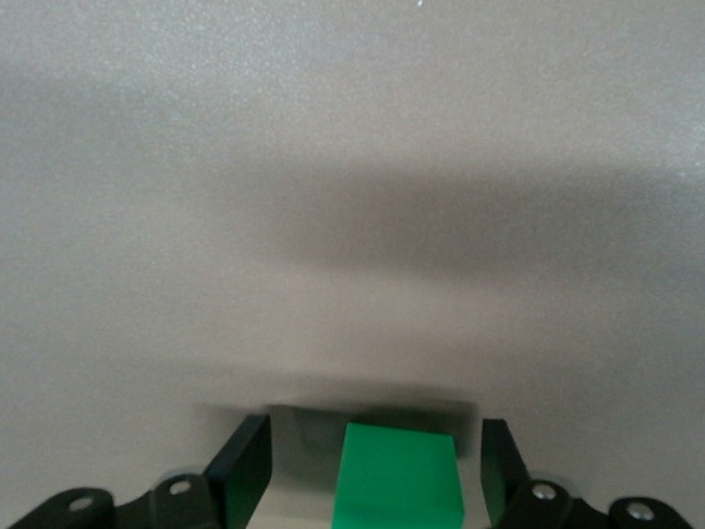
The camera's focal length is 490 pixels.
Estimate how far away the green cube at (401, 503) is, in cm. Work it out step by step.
Real span ≈ 3.3 cm
Endpoints: (334, 495), (463, 512)
Span in the image = √((463 − 334)² + (512 − 495)²) = 130 px
Distance = focal length × real span / span in the image = 490 × 3.3 / 130 = 12.4 cm
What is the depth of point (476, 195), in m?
0.131
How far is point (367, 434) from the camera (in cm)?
14.8
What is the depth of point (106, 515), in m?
0.103
